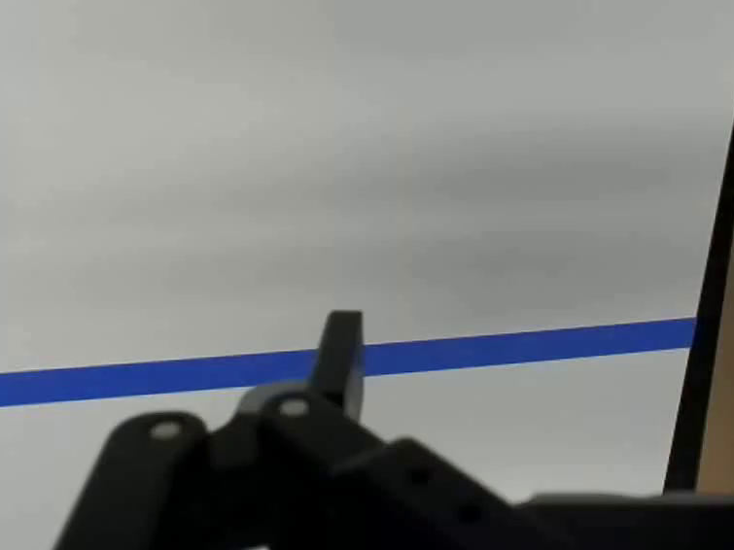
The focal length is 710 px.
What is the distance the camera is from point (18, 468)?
1.559ft

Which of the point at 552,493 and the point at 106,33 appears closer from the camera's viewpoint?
the point at 106,33

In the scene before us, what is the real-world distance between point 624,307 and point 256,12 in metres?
0.29

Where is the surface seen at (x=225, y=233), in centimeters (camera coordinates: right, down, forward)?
(-8.0, -2.4, 41.3)

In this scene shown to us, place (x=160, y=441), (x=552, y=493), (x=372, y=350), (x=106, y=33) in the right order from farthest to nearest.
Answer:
(x=552, y=493)
(x=372, y=350)
(x=106, y=33)
(x=160, y=441)

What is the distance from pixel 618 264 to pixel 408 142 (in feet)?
0.53

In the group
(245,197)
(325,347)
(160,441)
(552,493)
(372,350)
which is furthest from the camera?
(552,493)

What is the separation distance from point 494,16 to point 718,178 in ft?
0.58

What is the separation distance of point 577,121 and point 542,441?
0.23 meters

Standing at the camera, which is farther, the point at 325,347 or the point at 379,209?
the point at 379,209

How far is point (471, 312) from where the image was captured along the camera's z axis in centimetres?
45.3

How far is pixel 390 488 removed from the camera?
0.09 m

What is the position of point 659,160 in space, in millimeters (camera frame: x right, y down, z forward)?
(176, -69, 416)

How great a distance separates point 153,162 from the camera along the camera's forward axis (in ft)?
1.28

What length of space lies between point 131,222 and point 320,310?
4.71 inches

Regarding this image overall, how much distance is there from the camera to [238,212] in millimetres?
408

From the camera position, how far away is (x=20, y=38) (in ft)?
1.17

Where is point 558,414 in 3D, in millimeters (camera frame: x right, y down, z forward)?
(136, 99, 499)

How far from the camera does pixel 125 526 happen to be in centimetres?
9.1

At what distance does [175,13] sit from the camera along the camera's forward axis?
35.6 centimetres

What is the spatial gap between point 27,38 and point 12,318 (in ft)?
0.53

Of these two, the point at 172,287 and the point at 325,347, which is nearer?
the point at 325,347

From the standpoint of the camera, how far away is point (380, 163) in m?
0.40
